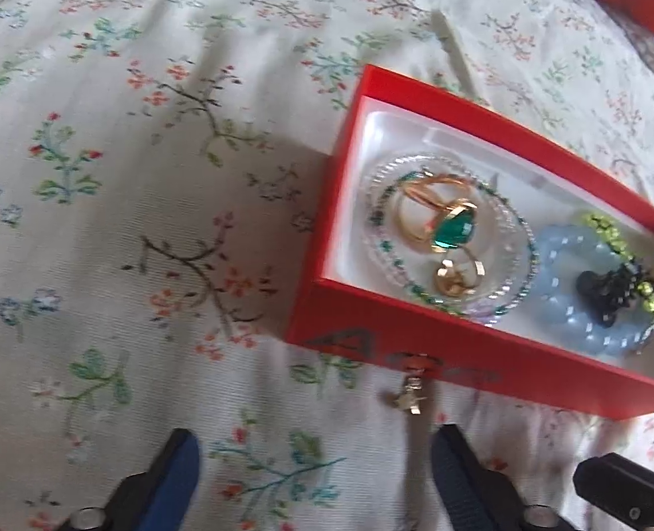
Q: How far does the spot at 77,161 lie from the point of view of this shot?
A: about 5.9 in
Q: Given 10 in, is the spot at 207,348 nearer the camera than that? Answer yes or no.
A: yes
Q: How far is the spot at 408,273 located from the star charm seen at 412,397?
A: about 2.1 in
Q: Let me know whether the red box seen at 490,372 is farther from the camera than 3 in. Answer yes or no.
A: yes
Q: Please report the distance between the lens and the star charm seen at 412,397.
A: about 6.1 in
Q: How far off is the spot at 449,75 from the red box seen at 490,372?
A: about 7.6 in
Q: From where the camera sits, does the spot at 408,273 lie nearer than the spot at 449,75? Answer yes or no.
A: yes
